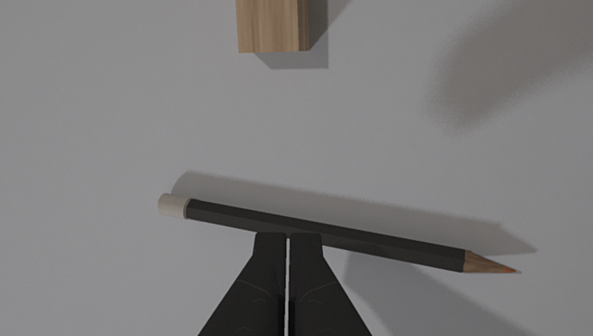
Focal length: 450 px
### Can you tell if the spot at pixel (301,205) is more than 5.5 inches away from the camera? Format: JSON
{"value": true}

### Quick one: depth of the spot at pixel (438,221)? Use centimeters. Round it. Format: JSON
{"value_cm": 17}

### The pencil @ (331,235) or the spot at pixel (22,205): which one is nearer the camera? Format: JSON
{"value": "pencil @ (331,235)"}

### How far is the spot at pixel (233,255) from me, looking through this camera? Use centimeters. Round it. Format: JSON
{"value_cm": 19}

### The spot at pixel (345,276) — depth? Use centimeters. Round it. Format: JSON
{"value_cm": 18}

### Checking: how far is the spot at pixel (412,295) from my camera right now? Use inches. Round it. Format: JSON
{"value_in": 7}

